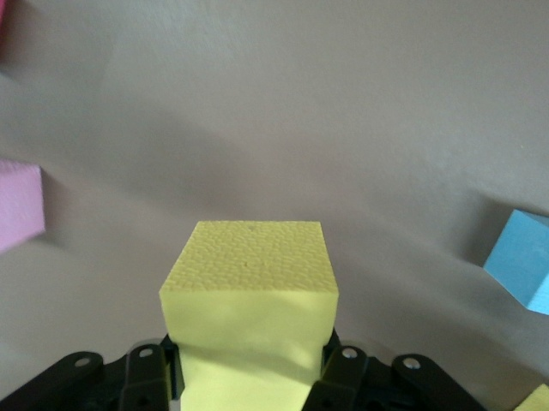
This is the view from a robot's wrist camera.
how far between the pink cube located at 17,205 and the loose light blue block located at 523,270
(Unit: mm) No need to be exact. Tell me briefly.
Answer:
It comes to 412mm.
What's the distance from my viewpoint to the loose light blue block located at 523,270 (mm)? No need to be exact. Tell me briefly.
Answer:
Looks like 254mm.
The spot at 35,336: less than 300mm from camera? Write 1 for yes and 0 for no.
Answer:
0
